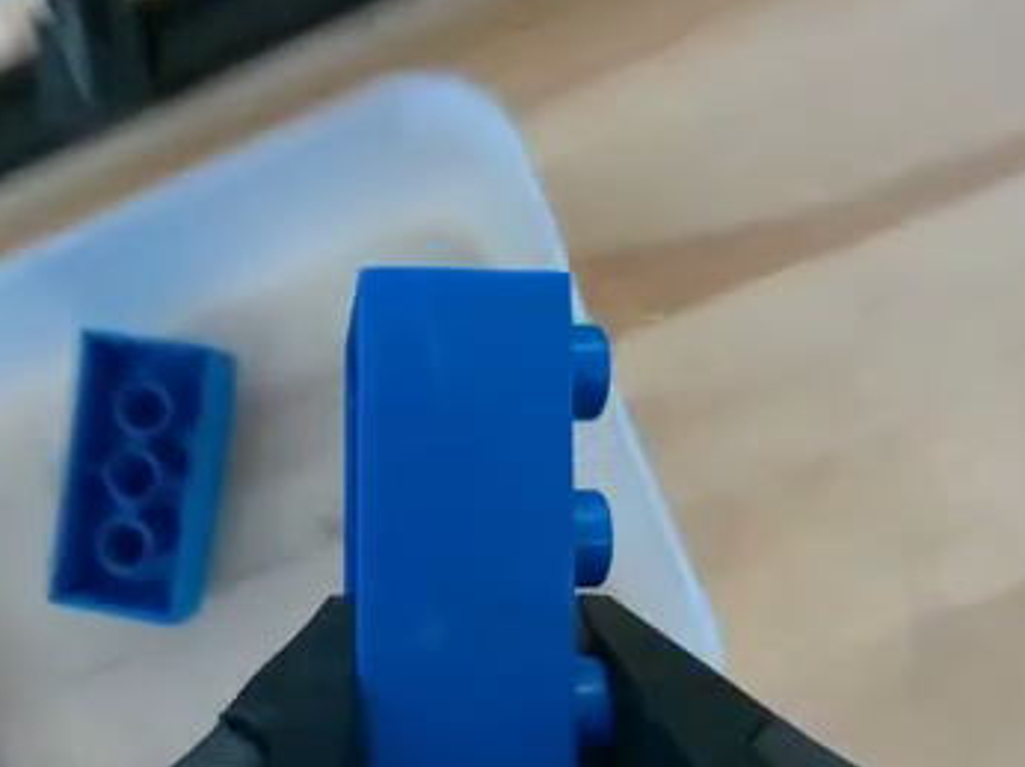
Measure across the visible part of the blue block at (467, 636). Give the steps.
True size ≈ 1.9 cm
Endpoints: (356, 636), (576, 636)
Size in pixels = 576 - 356 = 220 px
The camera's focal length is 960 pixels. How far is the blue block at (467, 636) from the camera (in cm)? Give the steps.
Depth = focal length · true size / size in pixels = 960 · 1.9 / 220 = 8.3 cm
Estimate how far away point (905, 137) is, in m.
0.22
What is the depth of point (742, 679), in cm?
22.9
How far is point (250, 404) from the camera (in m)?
0.24
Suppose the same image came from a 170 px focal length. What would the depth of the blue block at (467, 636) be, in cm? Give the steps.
Depth = focal length · true size / size in pixels = 170 · 1.9 / 220 = 1.5 cm
